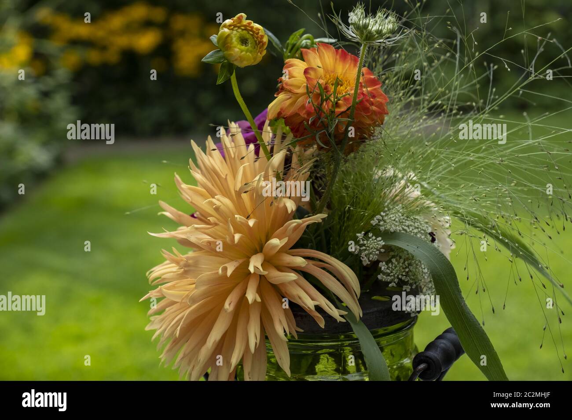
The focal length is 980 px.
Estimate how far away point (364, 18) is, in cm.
53.4
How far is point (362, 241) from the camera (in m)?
0.575
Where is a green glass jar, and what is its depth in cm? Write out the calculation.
Location: (345, 345)
Opposite edges: (239, 373), (414, 323)
Apparent size = √((414 - 239)² + (373 - 323)²) = 182 px
Actual size ≈ 11.0 cm
Depth = focal length · actual size / apparent size = 980 · 11.0 / 182 = 59.2 cm
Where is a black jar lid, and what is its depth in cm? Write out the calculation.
Location: (368, 308)
Opposite edges: (296, 325), (416, 293)
Apparent size = √((416 - 296)² + (325 - 293)²) = 124 px
Actual size ≈ 7.5 cm
Depth = focal length · actual size / apparent size = 980 · 7.5 / 124 = 59.3 cm
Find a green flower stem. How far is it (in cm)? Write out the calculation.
Location: (345, 135)
Opposite edges: (321, 212), (366, 44)
Apparent size = √((366 - 321)² + (212 - 44)²) = 174 px
Actual size ≈ 10.0 cm
Depth = focal length · actual size / apparent size = 980 · 10.0 / 174 = 56.3 cm
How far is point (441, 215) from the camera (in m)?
0.607
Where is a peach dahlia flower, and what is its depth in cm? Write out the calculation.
Location: (240, 266)
Opposite edges: (226, 378), (265, 127)
Apparent size = √((265 - 226)² + (378 - 127)²) = 254 px
Actual size ≈ 14.9 cm
Depth = focal length · actual size / apparent size = 980 · 14.9 / 254 = 57.5 cm
